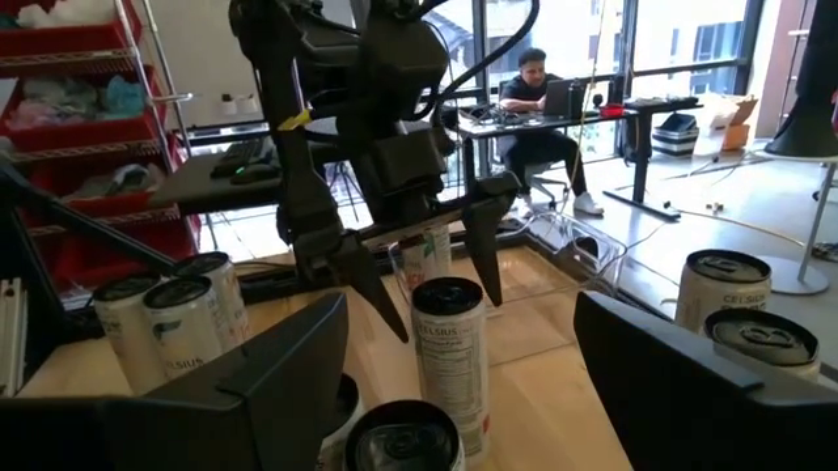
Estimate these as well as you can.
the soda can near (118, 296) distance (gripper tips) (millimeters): 379
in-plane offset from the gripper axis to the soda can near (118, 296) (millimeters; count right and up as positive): -279, -121
